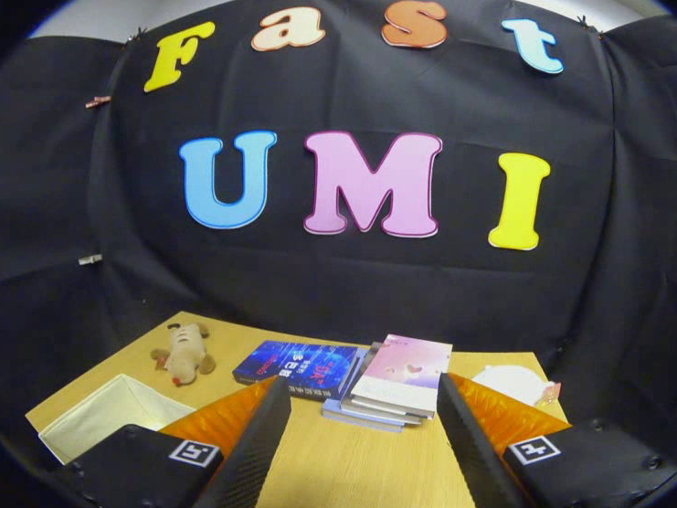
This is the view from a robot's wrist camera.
From the lens, the blue book at (297, 368) is about 609 millimetres away.
From the lens, the point at (303, 159) is about 789 millimetres away.
In camera coordinates, the point at (510, 82) has a depth of 617 millimetres.
The camera is separated from the point at (207, 100) by 787 millimetres.
The estimated depth of the point at (298, 458) from the camera is 403 millimetres.
The camera sees the small plush toy at (185, 353) at a depth of 651 millimetres.
The estimated depth of the point at (508, 147) from the camera is 678 millimetres.
